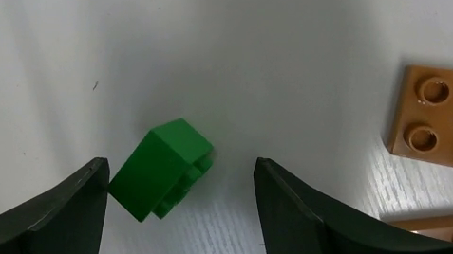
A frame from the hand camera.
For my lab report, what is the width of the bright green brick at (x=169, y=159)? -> 2.5 centimeters.
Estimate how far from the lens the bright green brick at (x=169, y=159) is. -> 13.2 centimeters.
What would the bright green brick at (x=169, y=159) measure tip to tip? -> 4.1 centimeters.
